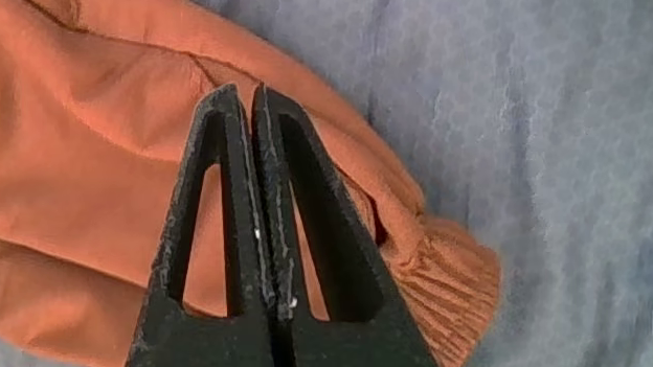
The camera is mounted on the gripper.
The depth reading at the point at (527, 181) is 302 millimeters.
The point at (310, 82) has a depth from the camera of 293 millimeters.
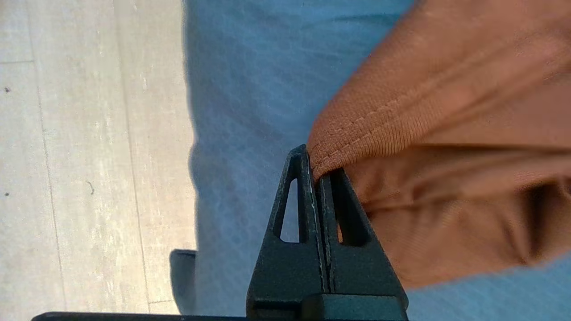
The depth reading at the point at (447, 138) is 150 millimeters.
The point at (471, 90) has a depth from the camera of 144 millimeters.
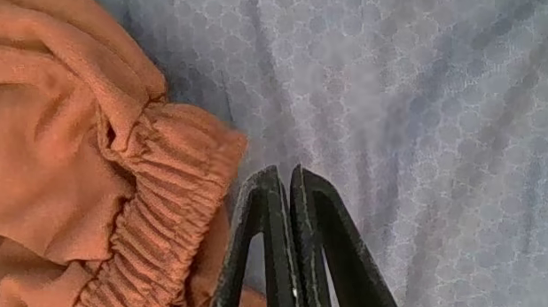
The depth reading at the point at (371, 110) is 214 millimeters.
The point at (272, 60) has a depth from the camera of 223 millimeters.
